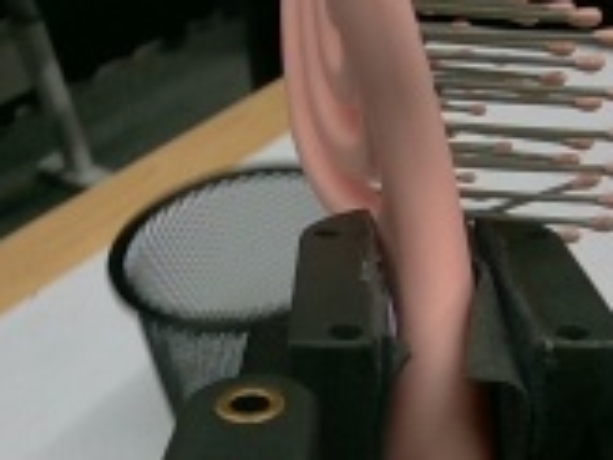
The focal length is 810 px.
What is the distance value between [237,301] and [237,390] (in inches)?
8.64

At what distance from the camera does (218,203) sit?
0.965ft

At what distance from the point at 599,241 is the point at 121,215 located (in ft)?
0.96

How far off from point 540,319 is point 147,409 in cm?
28.3

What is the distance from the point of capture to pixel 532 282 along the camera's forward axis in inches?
3.60

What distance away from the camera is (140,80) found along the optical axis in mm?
2465

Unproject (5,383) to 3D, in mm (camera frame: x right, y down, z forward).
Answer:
(-135, 70, 371)

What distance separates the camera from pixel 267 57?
5.092 feet

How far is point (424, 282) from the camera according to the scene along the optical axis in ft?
0.32

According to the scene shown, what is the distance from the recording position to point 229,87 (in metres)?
2.33

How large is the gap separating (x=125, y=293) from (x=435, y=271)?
0.16 metres

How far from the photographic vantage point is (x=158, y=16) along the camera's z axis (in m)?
2.48

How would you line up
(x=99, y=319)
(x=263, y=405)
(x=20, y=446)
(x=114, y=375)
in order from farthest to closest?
(x=99, y=319), (x=114, y=375), (x=20, y=446), (x=263, y=405)

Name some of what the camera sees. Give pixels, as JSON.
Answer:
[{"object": "brush", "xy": [454, 35]}]

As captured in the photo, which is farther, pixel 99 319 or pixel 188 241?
pixel 99 319

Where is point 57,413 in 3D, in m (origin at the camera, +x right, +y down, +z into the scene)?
(-0.106, 0.079, 0.349)

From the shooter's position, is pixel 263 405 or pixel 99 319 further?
pixel 99 319

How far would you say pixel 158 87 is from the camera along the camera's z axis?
239.5 centimetres
